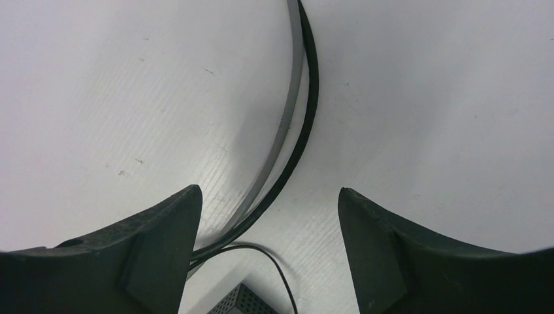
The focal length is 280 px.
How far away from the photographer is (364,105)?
177mm

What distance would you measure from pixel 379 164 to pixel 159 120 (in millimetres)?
148

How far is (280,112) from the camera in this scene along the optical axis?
182 millimetres

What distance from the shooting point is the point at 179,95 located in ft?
0.606

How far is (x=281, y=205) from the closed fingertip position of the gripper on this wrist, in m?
0.049

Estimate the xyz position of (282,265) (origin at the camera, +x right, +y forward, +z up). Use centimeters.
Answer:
(0.6, 20.4, -7.9)

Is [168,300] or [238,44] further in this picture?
[238,44]

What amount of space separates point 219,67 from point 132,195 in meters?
0.110

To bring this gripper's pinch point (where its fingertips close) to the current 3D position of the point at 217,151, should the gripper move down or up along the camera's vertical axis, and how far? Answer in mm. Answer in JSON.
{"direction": "up", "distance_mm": 22}

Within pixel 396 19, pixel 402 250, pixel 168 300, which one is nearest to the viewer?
pixel 402 250

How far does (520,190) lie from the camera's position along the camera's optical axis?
0.593 ft

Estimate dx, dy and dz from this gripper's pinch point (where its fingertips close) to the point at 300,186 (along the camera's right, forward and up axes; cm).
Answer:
(2.0, 4.2, -0.2)

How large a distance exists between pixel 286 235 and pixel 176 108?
0.114 metres

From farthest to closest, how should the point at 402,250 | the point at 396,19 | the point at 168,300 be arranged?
1. the point at 396,19
2. the point at 168,300
3. the point at 402,250

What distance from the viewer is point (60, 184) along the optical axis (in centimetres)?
20.4

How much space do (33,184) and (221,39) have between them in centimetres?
17.4

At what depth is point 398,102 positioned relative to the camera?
6.91 inches

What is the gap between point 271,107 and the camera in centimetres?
18.2

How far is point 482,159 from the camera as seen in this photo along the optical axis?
0.179 metres

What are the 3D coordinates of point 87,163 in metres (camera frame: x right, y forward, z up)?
(-0.133, 0.199, -0.005)

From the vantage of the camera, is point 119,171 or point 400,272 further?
point 119,171

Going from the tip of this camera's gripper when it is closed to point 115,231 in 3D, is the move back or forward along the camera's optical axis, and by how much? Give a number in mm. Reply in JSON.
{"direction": "back", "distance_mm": 66}

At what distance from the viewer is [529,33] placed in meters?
0.162

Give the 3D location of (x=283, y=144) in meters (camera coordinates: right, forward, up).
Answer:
(0.005, 0.186, 0.008)

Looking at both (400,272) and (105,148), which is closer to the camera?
(400,272)

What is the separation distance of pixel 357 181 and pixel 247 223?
8.0 cm

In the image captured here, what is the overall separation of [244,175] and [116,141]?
0.091 meters
